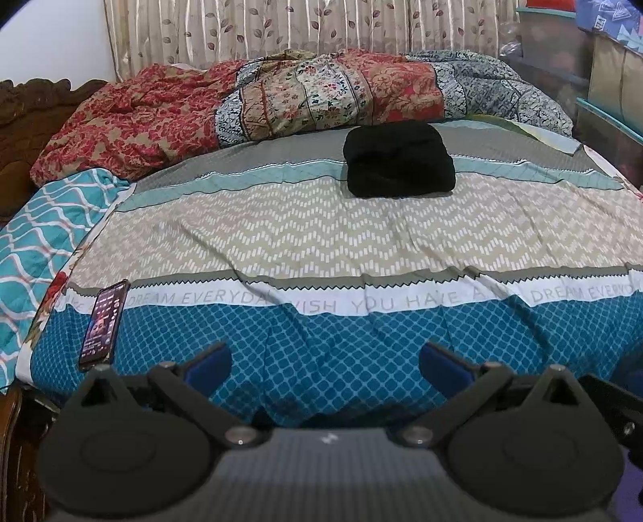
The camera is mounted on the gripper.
How far away does the bed located at (321, 233) sit from the point where this was shot? 43.4 cm
Let me know the depth of the pants located at (399, 160). 45.2 cm
Which is nearer in depth, the phone located at (102, 323) or the point at (420, 86)? the phone located at (102, 323)
